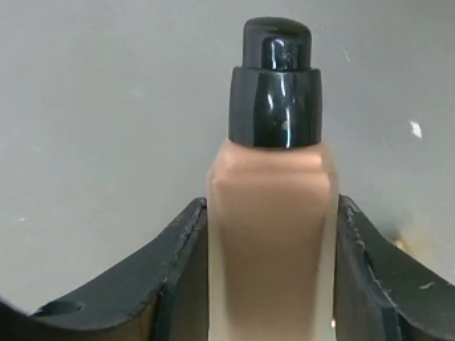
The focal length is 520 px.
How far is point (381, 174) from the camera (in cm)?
26.5
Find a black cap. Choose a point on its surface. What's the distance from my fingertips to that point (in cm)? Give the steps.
Where the fingertips would meet: pixel (272, 209), depth ≈ 14.9 cm
Black cap: pixel (276, 88), depth ≈ 12.9 cm
Forward = object depth - fingertip depth = 12.9 - 14.9 = -2.0 cm
Right of the fingertips ≈ 0.1 cm
Down from the fingertips ≈ -3.3 cm
Distance = √(forward² + right² + down²) = √((-2.0)² + 0.1² + (-3.3)²) = 3.9 cm
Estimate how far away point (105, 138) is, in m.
0.310
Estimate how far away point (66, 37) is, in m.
0.319
